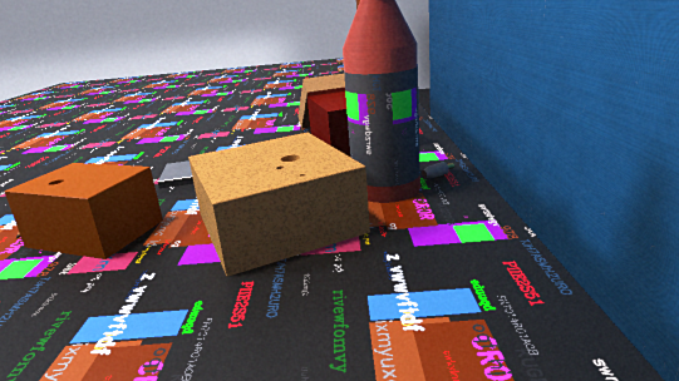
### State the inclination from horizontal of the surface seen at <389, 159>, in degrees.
Approximately 90 degrees

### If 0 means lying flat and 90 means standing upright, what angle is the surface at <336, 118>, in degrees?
Approximately 90 degrees

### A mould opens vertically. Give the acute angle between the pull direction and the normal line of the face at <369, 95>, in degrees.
Approximately 90 degrees

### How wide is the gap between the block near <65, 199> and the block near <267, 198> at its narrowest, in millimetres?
Approximately 32 mm

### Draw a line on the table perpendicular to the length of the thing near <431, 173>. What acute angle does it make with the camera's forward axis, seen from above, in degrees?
Approximately 29 degrees

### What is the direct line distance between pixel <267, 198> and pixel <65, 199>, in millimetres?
Approximately 155 mm

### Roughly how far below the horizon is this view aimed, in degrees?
Approximately 23 degrees

